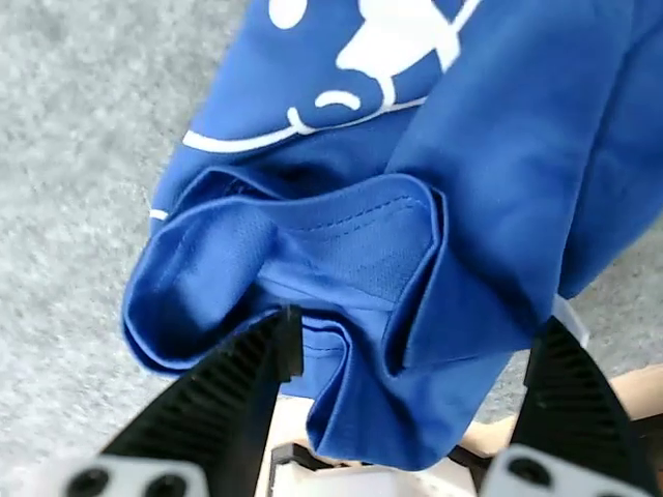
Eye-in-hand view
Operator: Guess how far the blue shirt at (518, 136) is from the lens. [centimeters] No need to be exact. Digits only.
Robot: 13
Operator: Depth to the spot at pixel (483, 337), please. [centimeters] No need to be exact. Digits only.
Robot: 14
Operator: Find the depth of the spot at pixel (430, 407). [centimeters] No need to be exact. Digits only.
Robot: 19
